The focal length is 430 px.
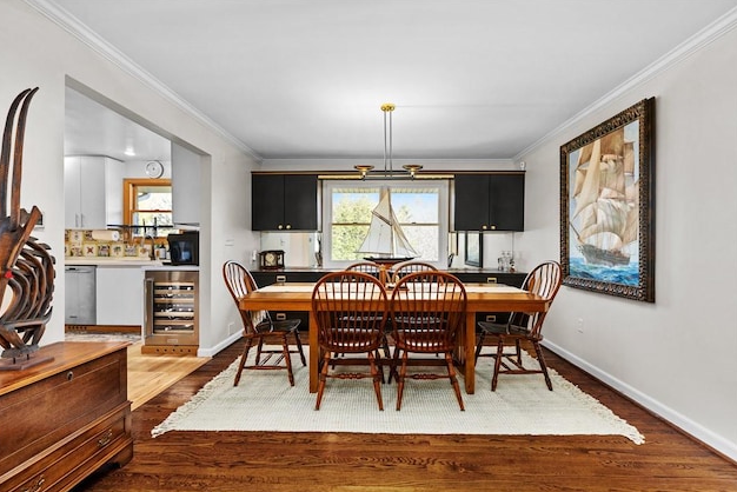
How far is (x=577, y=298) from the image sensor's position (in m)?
4.06

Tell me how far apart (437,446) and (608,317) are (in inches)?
78.1

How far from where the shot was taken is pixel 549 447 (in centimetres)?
239

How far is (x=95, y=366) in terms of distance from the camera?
1.96 m

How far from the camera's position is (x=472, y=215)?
578 centimetres

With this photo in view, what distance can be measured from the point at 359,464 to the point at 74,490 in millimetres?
1329

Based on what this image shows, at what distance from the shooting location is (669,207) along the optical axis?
2763 millimetres

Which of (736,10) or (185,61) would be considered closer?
(736,10)

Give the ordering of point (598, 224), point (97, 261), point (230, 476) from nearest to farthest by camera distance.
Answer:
point (230, 476) → point (598, 224) → point (97, 261)

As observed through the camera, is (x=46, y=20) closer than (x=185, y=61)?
Yes

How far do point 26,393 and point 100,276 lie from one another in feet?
14.2

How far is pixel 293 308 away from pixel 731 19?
10.0 feet

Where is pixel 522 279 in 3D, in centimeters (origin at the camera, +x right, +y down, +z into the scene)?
(193, 42, 538)

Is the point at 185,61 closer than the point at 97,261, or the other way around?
the point at 185,61

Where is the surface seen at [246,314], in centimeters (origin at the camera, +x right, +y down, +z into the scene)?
(-97, 55, 340)

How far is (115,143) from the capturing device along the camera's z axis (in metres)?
5.04

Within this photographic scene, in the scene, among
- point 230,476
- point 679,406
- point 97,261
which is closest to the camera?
point 230,476

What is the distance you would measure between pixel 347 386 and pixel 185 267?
2210mm

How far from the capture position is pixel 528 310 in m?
3.06

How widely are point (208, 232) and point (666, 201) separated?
3.88m

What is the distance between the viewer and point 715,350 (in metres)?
2.38

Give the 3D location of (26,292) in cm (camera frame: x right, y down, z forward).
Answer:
(-139, 19, 173)

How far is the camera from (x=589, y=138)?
369 cm
